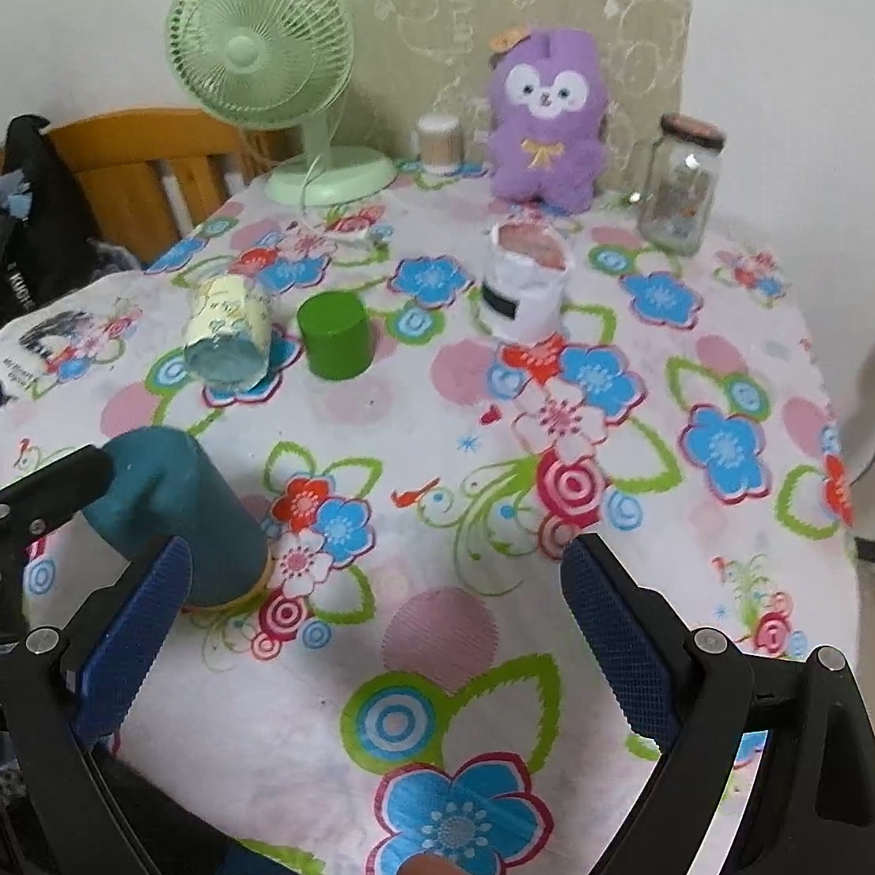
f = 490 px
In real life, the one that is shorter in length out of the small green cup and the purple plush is the small green cup.
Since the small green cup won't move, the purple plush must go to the left in the image to meet it.
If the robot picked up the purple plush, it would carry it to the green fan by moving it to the left in the frame.
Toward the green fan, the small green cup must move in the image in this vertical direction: up.
